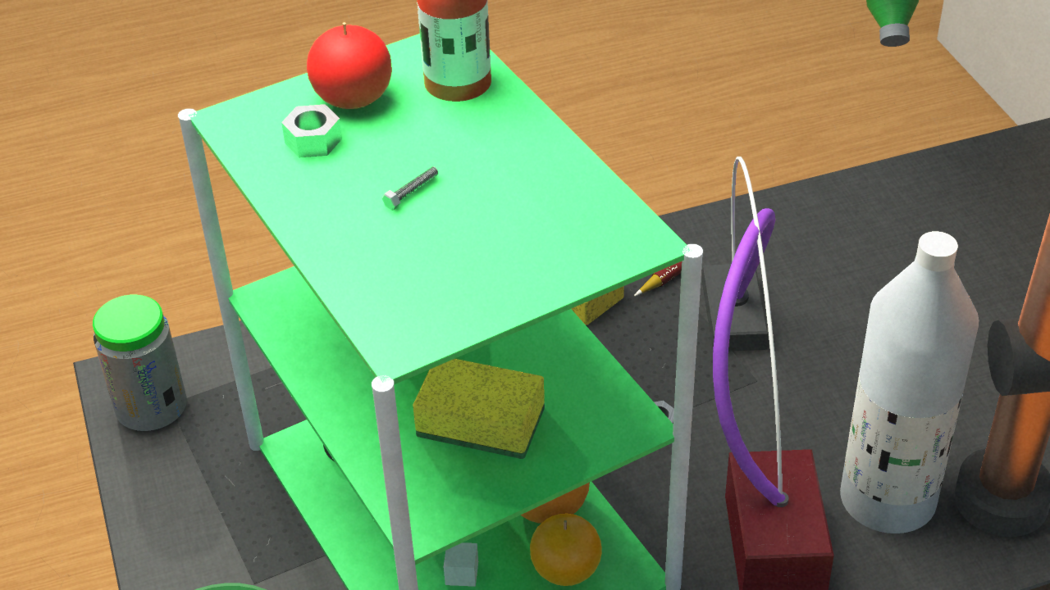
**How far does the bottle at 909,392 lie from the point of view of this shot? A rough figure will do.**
around 1.3 metres

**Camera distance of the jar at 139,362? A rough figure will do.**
around 1.5 metres

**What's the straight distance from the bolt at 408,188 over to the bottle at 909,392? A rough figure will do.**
around 0.5 metres

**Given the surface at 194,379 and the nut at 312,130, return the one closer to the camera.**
the nut at 312,130

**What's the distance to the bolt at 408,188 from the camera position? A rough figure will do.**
around 1.2 metres

